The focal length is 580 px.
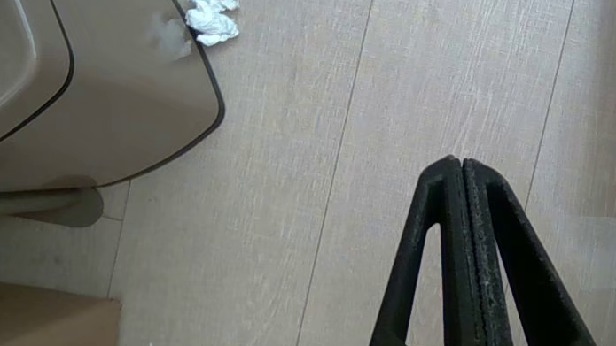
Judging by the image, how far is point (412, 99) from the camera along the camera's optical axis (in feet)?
2.137

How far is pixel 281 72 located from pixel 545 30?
30.7 centimetres

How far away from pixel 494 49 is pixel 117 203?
472 mm

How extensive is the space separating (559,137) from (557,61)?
0.287ft

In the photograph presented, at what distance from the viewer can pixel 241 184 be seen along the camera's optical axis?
0.686m

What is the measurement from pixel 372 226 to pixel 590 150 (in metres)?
0.267

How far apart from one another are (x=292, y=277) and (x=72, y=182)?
0.248 meters

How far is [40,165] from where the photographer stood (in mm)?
500

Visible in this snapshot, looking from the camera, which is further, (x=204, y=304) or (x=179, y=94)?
(x=204, y=304)

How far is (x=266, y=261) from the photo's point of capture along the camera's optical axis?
26.76 inches

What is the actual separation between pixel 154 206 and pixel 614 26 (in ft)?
1.876

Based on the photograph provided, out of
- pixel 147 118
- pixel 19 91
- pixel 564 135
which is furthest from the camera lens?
pixel 564 135

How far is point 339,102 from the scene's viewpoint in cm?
66.6

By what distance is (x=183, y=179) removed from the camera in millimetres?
699

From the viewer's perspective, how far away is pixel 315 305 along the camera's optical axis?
668mm

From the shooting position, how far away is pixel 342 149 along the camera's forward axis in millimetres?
665

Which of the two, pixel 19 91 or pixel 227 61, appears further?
pixel 227 61

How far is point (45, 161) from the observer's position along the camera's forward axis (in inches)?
19.59

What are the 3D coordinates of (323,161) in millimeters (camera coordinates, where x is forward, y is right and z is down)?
(669, 21, -13)

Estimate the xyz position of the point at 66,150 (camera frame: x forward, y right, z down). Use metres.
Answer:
(0.497, -0.188, -0.017)

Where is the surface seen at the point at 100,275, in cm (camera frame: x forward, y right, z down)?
(72.0, -23.9, 12.2)

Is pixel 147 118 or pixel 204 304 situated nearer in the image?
pixel 147 118

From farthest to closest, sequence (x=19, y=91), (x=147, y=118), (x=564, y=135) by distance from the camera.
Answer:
1. (x=564, y=135)
2. (x=147, y=118)
3. (x=19, y=91)
